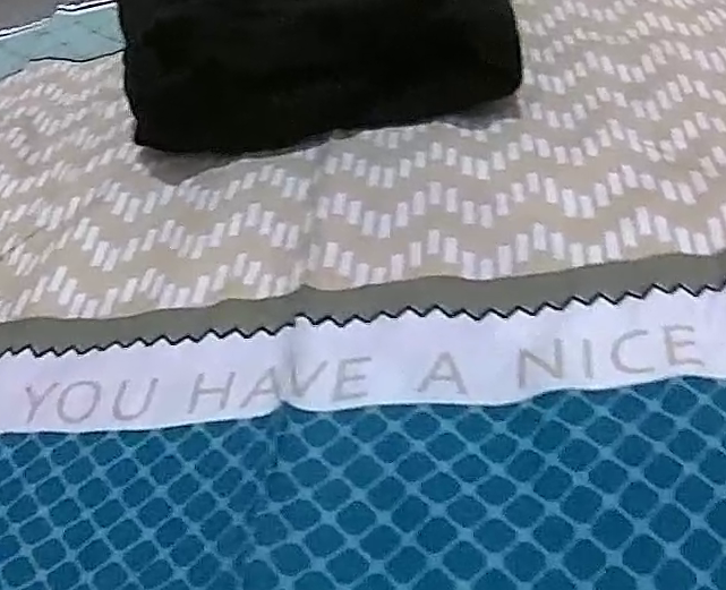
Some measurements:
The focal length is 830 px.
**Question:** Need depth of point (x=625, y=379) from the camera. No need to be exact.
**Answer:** 10 in

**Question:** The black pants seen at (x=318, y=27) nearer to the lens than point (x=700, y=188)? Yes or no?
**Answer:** No

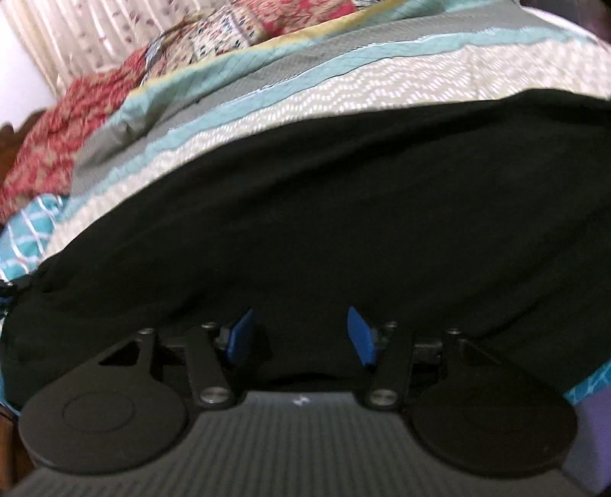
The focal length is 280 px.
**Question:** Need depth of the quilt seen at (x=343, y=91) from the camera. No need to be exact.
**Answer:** 15 in

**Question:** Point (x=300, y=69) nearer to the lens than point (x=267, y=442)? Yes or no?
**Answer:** No

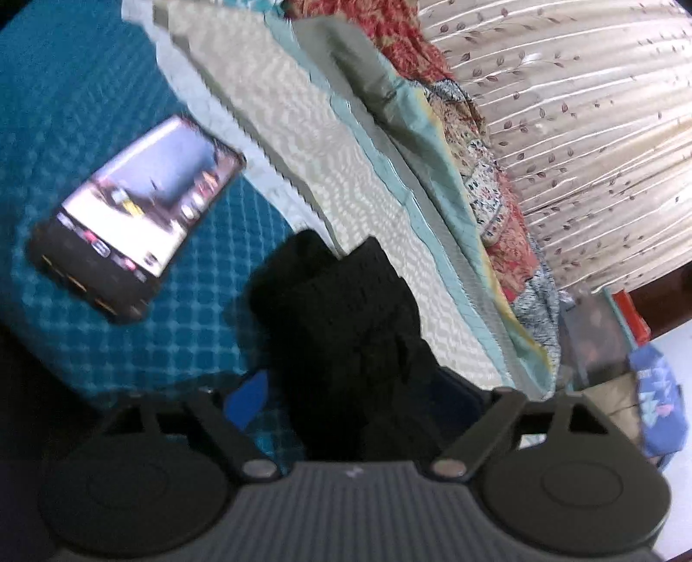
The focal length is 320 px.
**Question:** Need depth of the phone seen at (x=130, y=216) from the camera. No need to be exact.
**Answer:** 5 in

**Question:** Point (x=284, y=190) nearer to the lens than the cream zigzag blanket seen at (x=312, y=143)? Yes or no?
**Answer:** Yes

